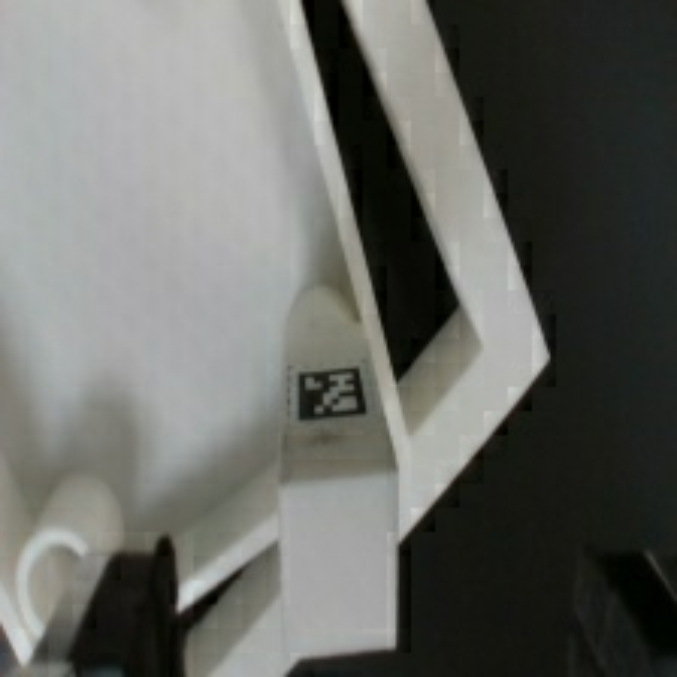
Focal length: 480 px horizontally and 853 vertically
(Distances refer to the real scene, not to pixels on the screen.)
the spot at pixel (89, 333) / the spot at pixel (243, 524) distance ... 0.077 metres.
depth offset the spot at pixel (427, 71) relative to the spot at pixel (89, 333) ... -0.034 metres.
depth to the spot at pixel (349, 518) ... 0.121 metres.
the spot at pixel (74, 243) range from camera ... 0.188 metres.
